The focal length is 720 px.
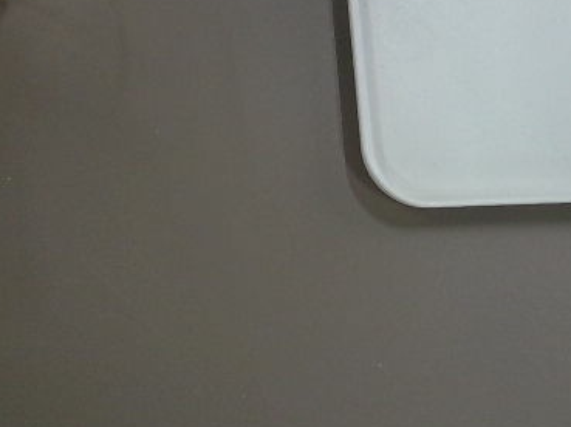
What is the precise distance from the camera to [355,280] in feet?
1.241

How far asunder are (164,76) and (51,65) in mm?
57

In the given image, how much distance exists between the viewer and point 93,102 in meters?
0.374

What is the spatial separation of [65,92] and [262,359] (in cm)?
16.8

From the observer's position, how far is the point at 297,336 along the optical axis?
36.8cm

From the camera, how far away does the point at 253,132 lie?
1.264 ft

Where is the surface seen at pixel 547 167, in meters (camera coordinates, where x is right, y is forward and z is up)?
(0.152, 0.411, 0.026)

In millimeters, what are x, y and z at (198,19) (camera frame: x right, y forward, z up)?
(-48, 393, 107)

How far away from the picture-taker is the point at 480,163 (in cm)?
40.4

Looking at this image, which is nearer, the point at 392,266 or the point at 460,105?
the point at 392,266

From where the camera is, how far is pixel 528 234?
401mm

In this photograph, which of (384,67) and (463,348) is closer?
(463,348)

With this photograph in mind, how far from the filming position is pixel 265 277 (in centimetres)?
37.1

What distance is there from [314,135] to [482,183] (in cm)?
9.9

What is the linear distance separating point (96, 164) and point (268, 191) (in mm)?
88

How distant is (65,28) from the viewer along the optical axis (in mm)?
379

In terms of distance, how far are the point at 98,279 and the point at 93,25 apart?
0.441ft

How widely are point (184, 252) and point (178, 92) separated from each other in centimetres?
8.6

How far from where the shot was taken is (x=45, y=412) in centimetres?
34.1

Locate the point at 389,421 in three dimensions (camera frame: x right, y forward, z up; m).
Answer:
(0.052, 0.367, -0.104)
